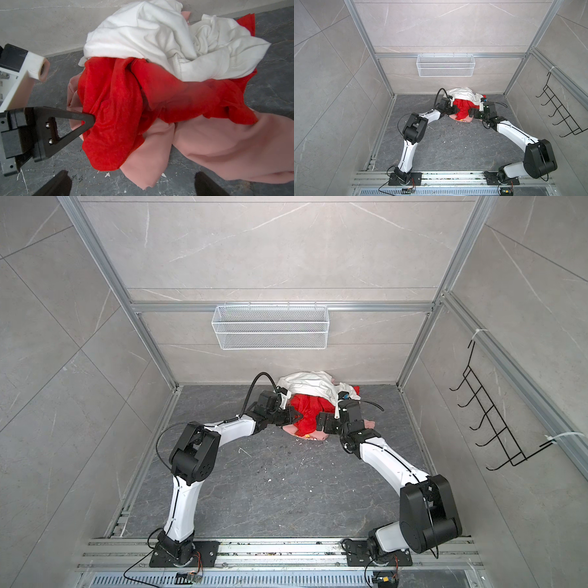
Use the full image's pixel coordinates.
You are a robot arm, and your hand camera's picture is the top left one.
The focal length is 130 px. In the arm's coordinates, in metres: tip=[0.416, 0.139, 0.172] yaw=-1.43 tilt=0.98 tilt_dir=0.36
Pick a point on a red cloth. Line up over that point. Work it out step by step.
Red cloth: pixel (115, 108)
Where the gripper would land: (154, 175)
Offset right in the picture ≈ -0.037 m
Offset up in the picture ≈ 0.077 m
Picture right, in the arm's axes = (cos(yaw), sin(yaw)) = (cos(-1.43), sin(-1.43)) = (0.140, -0.990)
Picture up, in the arm's axes = (-sin(yaw), cos(yaw)) = (0.990, 0.140)
Move = offset right × picture right + offset up × picture up = -0.037 × (0.140, -0.990) + 0.077 × (0.990, 0.140) = (0.071, 0.047) m
Target = tip + move = (0.416, 0.139) + (0.071, 0.047) = (0.487, 0.186) m
Length of the move = √(0.071² + 0.047²) = 0.085 m
Lined up already (within 0.02 m)? 0.085 ≥ 0.02, so no
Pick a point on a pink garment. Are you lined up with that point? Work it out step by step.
Pink garment: pixel (233, 143)
Where the gripper would land: (154, 175)
Offset right in the picture ≈ 0.122 m
Offset up in the picture ≈ 0.038 m
Picture right, in the arm's axes = (cos(yaw), sin(yaw)) = (cos(-1.43), sin(-1.43)) = (0.140, -0.990)
Picture up, in the arm's axes = (-sin(yaw), cos(yaw)) = (0.990, 0.140)
Move = offset right × picture right + offset up × picture up = 0.122 × (0.140, -0.990) + 0.038 × (0.990, 0.140) = (0.055, -0.115) m
Target = tip + move = (0.416, 0.139) + (0.055, -0.115) = (0.471, 0.024) m
Length of the move = √(0.055² + (-0.115)²) = 0.127 m
Lined up (within 0.02 m)? 0.127 ≥ 0.02, so no
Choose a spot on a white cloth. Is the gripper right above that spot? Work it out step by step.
White cloth: pixel (154, 35)
Where the gripper would land: (154, 175)
Offset right in the picture ≈ 0.029 m
Offset up in the picture ≈ 0.157 m
Picture right, in the arm's axes = (cos(yaw), sin(yaw)) = (cos(-1.43), sin(-1.43)) = (0.140, -0.990)
Picture up, in the arm's axes = (-sin(yaw), cos(yaw)) = (0.990, 0.140)
Move = offset right × picture right + offset up × picture up = 0.029 × (0.140, -0.990) + 0.157 × (0.990, 0.140) = (0.159, -0.007) m
Target = tip + move = (0.416, 0.139) + (0.159, -0.007) = (0.575, 0.132) m
Length of the move = √(0.159² + (-0.007)²) = 0.159 m
Lined up (within 0.02 m)? 0.159 ≥ 0.02, so no
